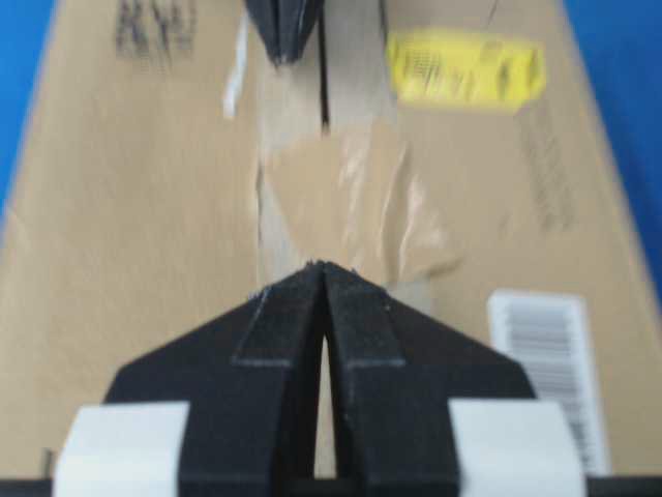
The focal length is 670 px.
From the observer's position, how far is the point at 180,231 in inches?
8.45

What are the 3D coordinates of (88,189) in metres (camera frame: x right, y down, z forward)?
(-0.078, -0.022, 0.220)

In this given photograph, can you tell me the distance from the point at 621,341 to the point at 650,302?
18mm

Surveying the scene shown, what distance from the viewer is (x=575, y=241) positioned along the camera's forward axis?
0.723 feet

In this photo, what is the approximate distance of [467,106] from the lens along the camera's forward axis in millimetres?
247

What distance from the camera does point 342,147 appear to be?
0.231 m

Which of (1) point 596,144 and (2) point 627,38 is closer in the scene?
(1) point 596,144

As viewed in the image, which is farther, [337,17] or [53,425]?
[337,17]

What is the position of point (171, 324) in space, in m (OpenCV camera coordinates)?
(-0.046, 0.020, 0.198)

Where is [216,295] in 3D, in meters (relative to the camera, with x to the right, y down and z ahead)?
(-0.033, 0.012, 0.204)

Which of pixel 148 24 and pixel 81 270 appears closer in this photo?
pixel 81 270

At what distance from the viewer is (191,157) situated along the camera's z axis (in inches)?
9.03

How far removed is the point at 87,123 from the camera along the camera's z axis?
0.235 m

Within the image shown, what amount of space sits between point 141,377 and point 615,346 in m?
0.168

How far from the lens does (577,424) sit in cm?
19.2

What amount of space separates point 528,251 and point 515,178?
2.9 centimetres

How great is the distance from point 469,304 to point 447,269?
1.3cm

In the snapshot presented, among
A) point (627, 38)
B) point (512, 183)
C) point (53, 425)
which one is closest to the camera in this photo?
point (53, 425)

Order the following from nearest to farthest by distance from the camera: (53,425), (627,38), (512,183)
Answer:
(53,425) → (512,183) → (627,38)

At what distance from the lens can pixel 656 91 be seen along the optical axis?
41.4 cm

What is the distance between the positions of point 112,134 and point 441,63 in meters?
0.124

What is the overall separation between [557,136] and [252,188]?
11.2 centimetres

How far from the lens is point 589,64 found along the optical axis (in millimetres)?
424
